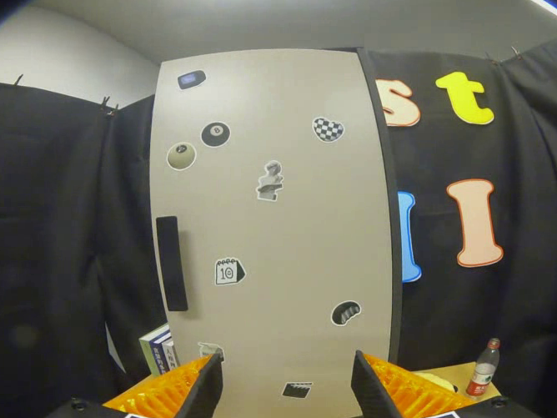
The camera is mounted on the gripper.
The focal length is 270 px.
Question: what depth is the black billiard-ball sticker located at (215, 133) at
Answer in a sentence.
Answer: The black billiard-ball sticker located at (215, 133) lies at roughly 30.6 cm from the camera.

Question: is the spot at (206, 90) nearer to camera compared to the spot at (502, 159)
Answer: yep

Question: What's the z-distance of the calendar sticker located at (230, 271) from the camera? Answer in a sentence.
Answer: The calendar sticker located at (230, 271) has a depth from the camera of 29.2 cm.

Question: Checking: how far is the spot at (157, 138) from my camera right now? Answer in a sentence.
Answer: The spot at (157, 138) lies at roughly 30.2 cm from the camera.

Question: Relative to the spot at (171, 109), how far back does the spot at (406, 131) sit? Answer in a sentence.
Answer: Seen from the camera, the spot at (406, 131) lies further off than the spot at (171, 109) by about 46.7 cm.

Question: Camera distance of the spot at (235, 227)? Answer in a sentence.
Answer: The spot at (235, 227) has a depth from the camera of 29.6 cm.

